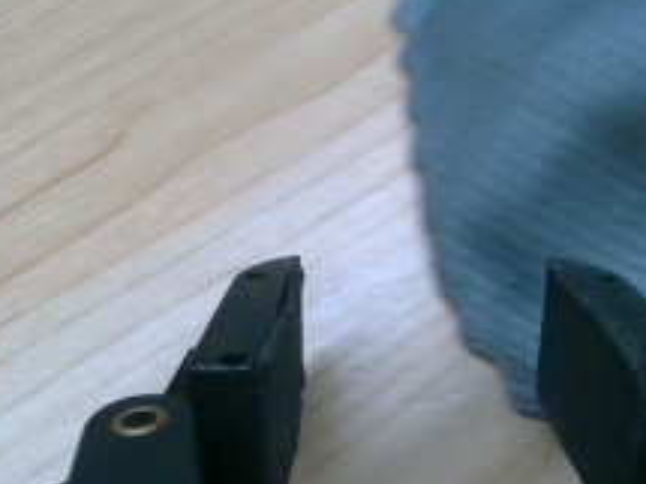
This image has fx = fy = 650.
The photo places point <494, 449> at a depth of 0.103 metres.
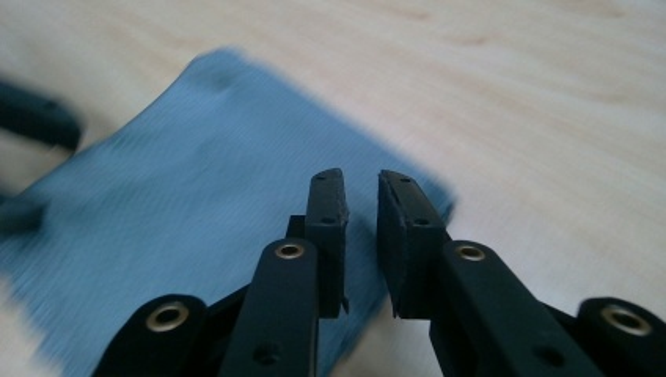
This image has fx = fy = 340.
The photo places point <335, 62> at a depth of 0.164 metres.
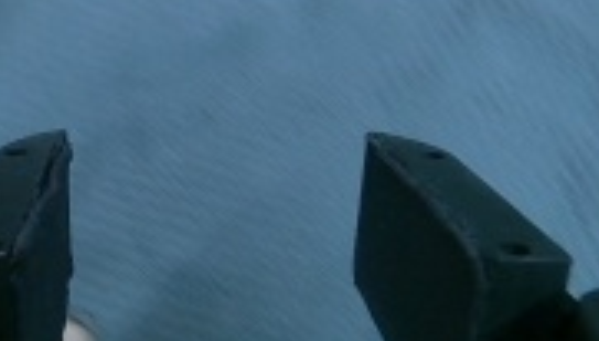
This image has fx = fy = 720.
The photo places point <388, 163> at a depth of 0.095 metres.
